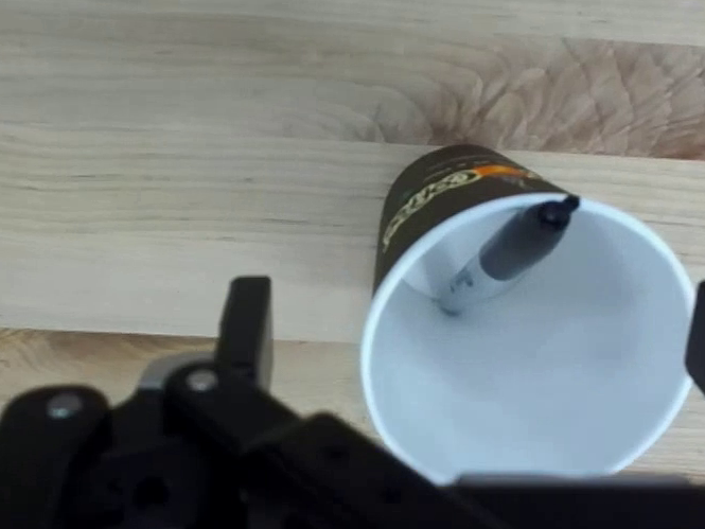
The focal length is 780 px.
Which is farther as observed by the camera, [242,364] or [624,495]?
[242,364]

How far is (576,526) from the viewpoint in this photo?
3.56 inches

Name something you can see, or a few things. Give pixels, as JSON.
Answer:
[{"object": "pen", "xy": [526, 241]}]

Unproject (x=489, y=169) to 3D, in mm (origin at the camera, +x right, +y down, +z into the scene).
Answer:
(41, -29, 234)

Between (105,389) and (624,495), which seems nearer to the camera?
(624,495)

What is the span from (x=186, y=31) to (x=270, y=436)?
21.0 centimetres

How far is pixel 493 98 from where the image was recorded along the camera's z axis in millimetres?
286

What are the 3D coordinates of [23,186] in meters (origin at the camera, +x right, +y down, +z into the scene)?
(-0.124, -0.030, 0.291)

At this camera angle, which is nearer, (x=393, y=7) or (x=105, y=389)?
(x=393, y=7)

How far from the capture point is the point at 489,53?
279 mm

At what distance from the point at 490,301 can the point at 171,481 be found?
7.26 inches

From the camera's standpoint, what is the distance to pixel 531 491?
9.6 centimetres

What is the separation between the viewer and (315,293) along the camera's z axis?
0.314 metres

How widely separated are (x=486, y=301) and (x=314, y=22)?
0.118m

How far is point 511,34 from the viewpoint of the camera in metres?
0.277

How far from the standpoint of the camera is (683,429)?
0.352 m

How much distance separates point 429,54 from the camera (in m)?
0.278

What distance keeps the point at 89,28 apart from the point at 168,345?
128 millimetres
